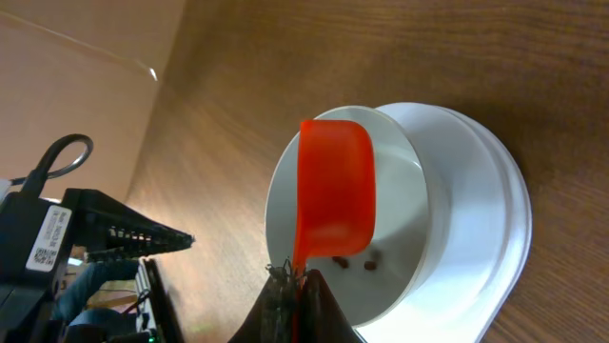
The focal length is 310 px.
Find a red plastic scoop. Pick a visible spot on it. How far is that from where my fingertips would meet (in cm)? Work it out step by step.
Where the fingertips would meet: at (301, 284), depth ≈ 9.5 cm
Red plastic scoop: at (337, 196), depth ≈ 11.5 cm
Ahead = object depth - fingertip depth = 11.5 - 9.5 = 2.0 cm
Right of the fingertips ≈ 1.3 cm
Down from the fingertips ≈ -2.5 cm
Distance = √(ahead² + right² + down²) = √(2.0² + 1.3² + (-2.5)²) = 3.5 cm
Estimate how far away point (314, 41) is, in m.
0.354
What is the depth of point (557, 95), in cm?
17.3
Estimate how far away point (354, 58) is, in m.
0.301
